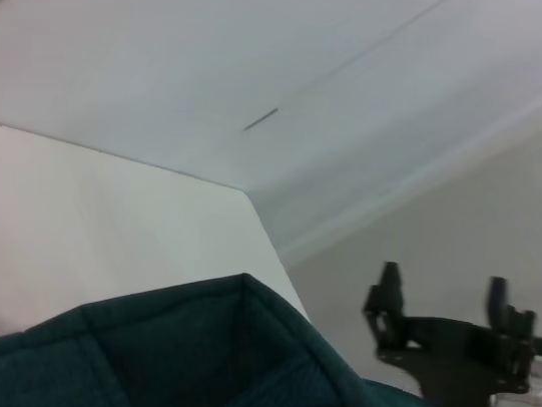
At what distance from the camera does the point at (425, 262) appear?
About 56.9 inches.
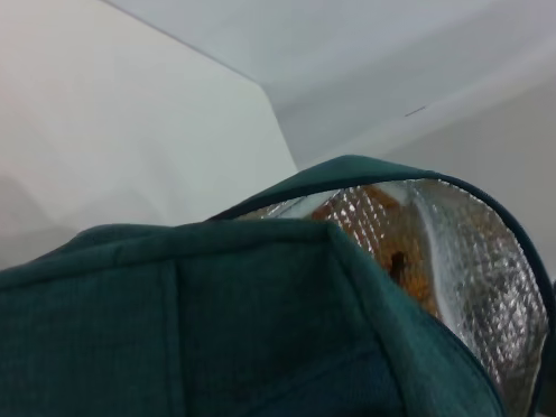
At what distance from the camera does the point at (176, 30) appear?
About 25.1 inches.
